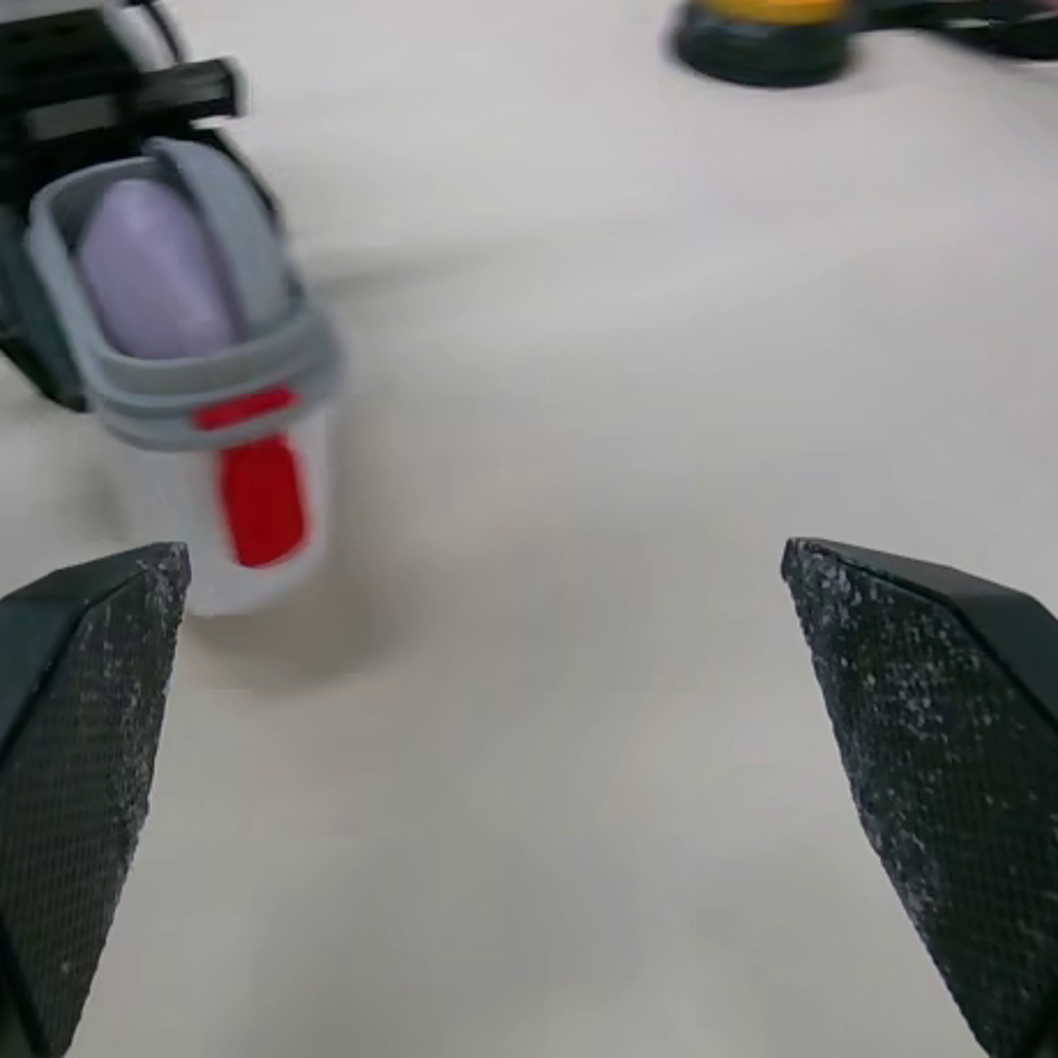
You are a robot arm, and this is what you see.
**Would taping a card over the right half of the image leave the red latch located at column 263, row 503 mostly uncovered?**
yes

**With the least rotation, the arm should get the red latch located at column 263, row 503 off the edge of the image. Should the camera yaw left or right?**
right

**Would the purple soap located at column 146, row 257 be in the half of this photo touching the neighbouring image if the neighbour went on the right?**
no

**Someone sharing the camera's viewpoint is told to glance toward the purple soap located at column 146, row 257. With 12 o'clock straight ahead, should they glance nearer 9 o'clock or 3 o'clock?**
9 o'clock

